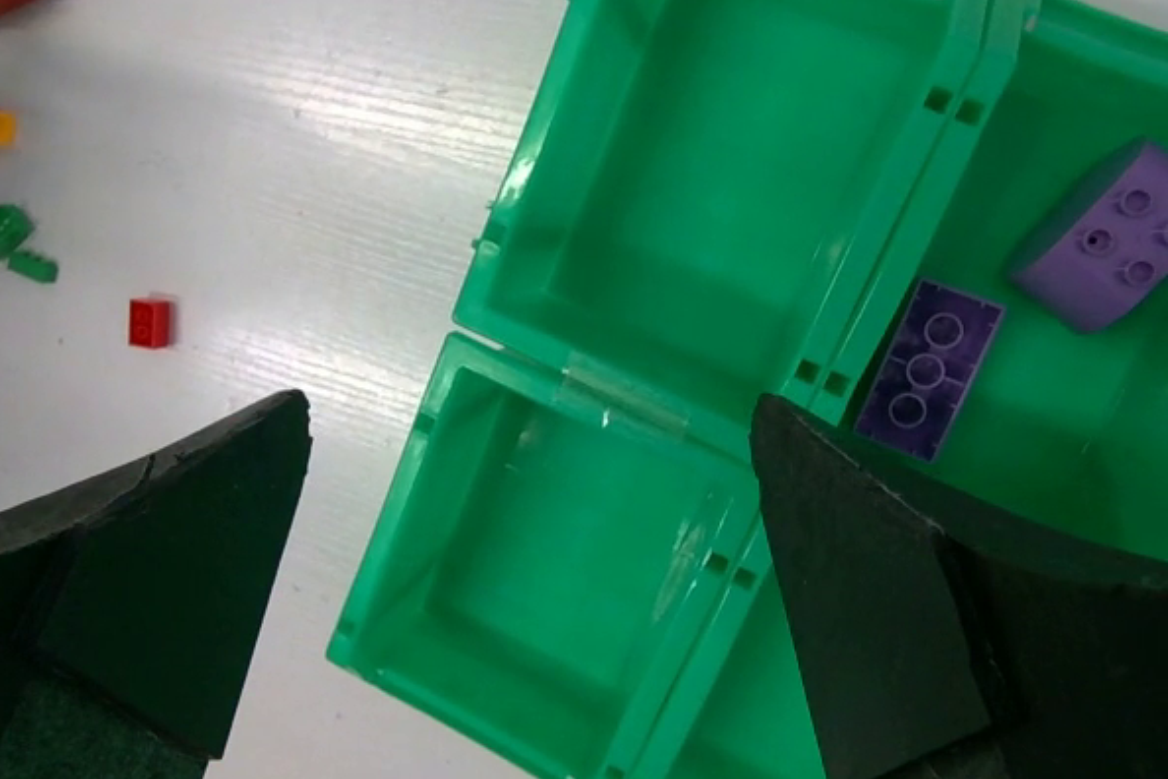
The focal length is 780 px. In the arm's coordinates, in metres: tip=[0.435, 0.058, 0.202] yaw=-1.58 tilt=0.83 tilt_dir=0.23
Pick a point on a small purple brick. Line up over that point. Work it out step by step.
Small purple brick: at (1096, 254)
Spot straight below the gripper: (655, 326)
Offset right in the picture ≈ 0.150 m
Offset up in the picture ≈ 0.030 m
Picture right, in the arm's axes = (cos(yaw), sin(yaw)) = (cos(-1.58), sin(-1.58)) = (-0.009, -1.000)
Picture up, in the arm's axes = (-sin(yaw), cos(yaw)) = (1.000, -0.009)
Move = offset right × picture right + offset up × picture up = 0.150 × (-0.009, -1.000) + 0.030 × (1.000, -0.009) = (0.029, -0.150) m
Goal = tip + move = (0.435, 0.058) + (0.029, -0.150) = (0.464, -0.092) m
Distance to move = √(0.029² + (-0.150)²) = 0.153 m
Lined up before the move (within 0.02 m)? 0.153 ≥ 0.02, so no
